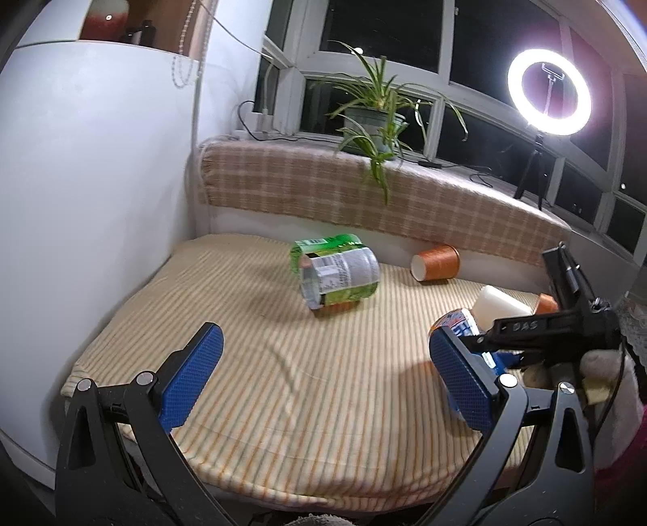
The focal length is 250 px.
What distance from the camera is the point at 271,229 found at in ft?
1.69

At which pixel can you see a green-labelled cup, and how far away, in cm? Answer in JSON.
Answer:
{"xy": [337, 275], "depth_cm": 32.1}

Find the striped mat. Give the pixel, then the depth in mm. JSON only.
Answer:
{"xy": [282, 384], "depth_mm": 236}

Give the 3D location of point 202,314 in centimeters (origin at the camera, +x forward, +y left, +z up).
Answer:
(30.1, 16.5, -7.9)

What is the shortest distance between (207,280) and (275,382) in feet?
0.69

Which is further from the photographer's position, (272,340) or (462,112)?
(462,112)

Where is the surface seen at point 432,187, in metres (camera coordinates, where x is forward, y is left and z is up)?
(0.430, -0.205, 0.130)

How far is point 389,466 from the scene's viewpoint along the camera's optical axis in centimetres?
16.3

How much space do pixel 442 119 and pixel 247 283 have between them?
1163 millimetres

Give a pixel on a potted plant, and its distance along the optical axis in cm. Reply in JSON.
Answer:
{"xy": [374, 121], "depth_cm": 49.2}

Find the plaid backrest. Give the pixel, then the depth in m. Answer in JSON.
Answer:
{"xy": [323, 190], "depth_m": 0.462}

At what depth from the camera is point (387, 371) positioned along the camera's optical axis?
0.27 meters

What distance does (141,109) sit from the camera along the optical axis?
265mm

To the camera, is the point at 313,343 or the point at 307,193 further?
the point at 307,193

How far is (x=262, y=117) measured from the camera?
0.60 metres

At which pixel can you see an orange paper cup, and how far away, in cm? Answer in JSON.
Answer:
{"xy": [436, 263], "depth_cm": 43.1}

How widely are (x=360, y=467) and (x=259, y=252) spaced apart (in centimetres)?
39.6

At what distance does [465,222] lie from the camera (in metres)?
0.45

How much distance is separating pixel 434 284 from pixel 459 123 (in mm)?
1005

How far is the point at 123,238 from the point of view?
1.008 feet

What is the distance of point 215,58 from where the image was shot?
0.38 m

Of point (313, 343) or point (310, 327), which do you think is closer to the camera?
point (313, 343)

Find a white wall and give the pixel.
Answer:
[92,194]
